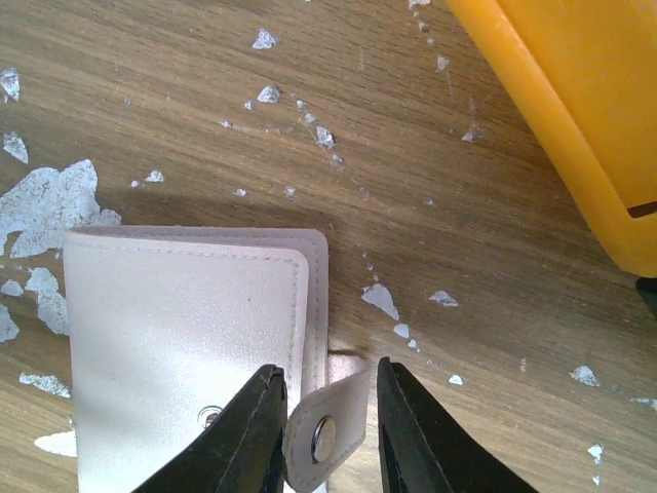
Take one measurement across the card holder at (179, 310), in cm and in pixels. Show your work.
Physical size ≈ 8.7 cm
Edges: (71, 359), (355, 358)
Apparent size = √((355 - 71)² + (359 - 358)²) = 284 px
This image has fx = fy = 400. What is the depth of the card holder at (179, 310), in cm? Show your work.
Depth = focal length · physical size / apparent size = 400 · 8.7 / 284 = 12.3 cm
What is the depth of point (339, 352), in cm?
12.8
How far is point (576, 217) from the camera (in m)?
0.115
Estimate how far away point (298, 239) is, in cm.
11.6
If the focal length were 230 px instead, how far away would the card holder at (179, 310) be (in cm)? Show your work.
Depth = focal length · physical size / apparent size = 230 · 8.7 / 284 = 7.0 cm
